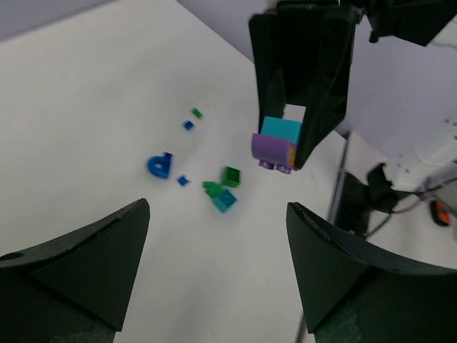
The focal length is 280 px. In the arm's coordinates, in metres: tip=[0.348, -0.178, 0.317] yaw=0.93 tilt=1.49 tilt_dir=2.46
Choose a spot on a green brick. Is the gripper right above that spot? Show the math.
Green brick: at (230, 174)
Going straight down, the gripper lands at: (130, 298)
Gap right in the picture ≈ 0.140 m
Gap up in the picture ≈ 0.233 m
Picture right, in the arm's axes = (cos(yaw), sin(yaw)) = (cos(0.93), sin(0.93)) = (0.598, 0.802)
Picture up, in the arm's axes = (-sin(yaw), cos(yaw)) = (-0.802, 0.598)
Move = gap right × picture right + gap up × picture up = 0.140 × (0.598, 0.802) + 0.233 × (-0.802, 0.598) = (-0.103, 0.252) m
Target = tip + move = (0.348, -0.178) + (-0.103, 0.252) = (0.245, 0.074) m
Length of the move = √((-0.103)² + 0.252²) = 0.272 m
Lined up (within 0.02 m)? 0.272 ≥ 0.02, so no
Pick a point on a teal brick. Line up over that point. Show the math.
Teal brick: at (286, 128)
Going straight down, the gripper lands at: (130, 298)
Gap right in the picture ≈ 0.066 m
Gap up in the picture ≈ 0.094 m
Picture right, in the arm's axes = (cos(yaw), sin(yaw)) = (cos(0.93), sin(0.93)) = (0.598, 0.802)
Picture up, in the arm's axes = (-sin(yaw), cos(yaw)) = (-0.802, 0.598)
Move = gap right × picture right + gap up × picture up = 0.066 × (0.598, 0.802) + 0.094 × (-0.802, 0.598) = (-0.036, 0.109) m
Target = tip + move = (0.348, -0.178) + (-0.036, 0.109) = (0.312, -0.069) m
Length of the move = √((-0.036)² + 0.109²) = 0.115 m
Lined up already (within 0.02 m)? 0.115 ≥ 0.02, so no
